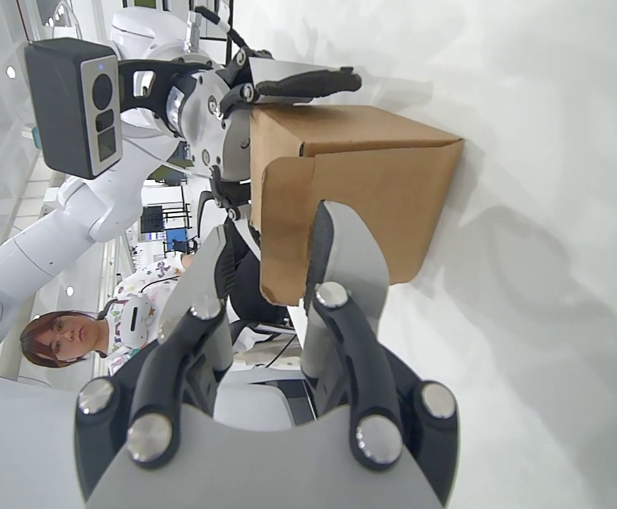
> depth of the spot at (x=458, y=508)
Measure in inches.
7 inches.
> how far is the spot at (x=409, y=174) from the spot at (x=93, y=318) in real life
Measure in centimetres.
113 centimetres.
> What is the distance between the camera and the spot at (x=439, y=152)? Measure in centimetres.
14 centimetres.
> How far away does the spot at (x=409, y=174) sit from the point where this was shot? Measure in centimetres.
14 centimetres.
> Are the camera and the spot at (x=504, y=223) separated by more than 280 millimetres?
No.
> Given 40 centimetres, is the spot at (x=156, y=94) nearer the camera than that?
Yes.
